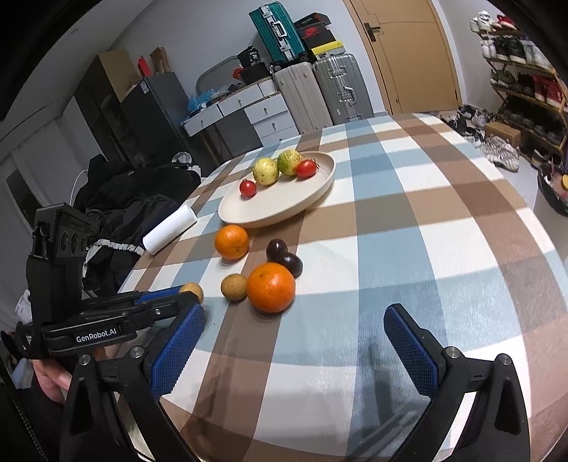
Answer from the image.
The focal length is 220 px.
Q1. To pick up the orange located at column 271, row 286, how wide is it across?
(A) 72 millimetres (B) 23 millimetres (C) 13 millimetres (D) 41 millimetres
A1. D

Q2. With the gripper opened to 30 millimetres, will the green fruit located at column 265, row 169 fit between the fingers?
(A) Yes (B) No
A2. B

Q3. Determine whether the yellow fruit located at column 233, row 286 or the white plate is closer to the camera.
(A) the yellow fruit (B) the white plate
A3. A

